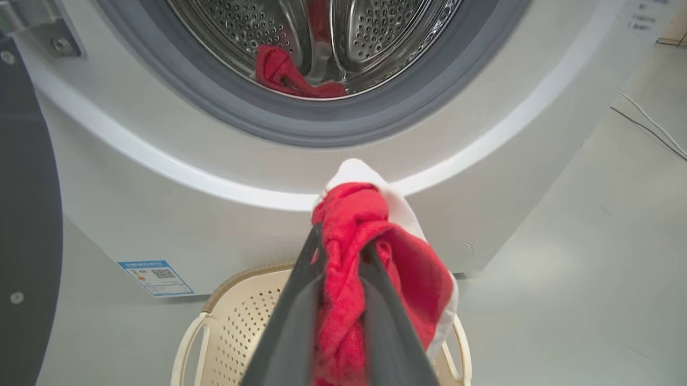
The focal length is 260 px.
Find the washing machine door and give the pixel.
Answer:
[27, 204]

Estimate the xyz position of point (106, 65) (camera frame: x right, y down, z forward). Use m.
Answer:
(-0.177, -0.093, 0.188)

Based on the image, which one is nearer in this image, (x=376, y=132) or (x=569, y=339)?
(x=376, y=132)

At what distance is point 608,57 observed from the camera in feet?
0.659

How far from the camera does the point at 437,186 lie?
28.5 centimetres

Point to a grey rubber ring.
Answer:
(322, 123)

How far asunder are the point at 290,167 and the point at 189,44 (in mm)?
136

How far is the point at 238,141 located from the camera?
0.247 m

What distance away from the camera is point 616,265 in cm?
51.0

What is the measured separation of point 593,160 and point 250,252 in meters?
0.996

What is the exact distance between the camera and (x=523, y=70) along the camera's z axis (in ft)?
0.726

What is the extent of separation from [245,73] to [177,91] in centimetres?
7.8

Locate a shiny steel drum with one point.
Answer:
(375, 43)

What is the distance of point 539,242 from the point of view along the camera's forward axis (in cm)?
54.4

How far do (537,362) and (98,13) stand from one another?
620 mm

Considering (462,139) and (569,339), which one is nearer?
(462,139)

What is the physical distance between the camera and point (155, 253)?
1.046 feet

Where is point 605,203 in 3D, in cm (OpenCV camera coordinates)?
(66.7, 3.7, 64.2)

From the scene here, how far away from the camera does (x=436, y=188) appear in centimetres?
28.8
